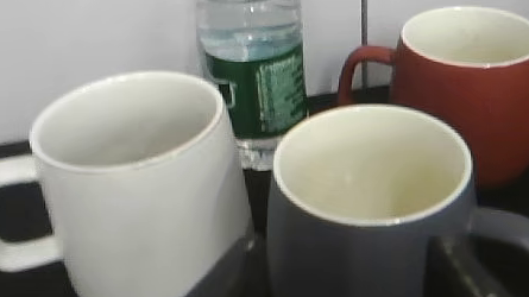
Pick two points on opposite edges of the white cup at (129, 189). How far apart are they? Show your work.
Physical size: about 11.0 cm
Edge pixels: (42, 266), (224, 106)
Size in pixels = sqrt((224 - 42)^2 + (266 - 106)^2) = 242 px
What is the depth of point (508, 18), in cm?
33.7
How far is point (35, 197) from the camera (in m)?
0.34
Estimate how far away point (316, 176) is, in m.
0.25
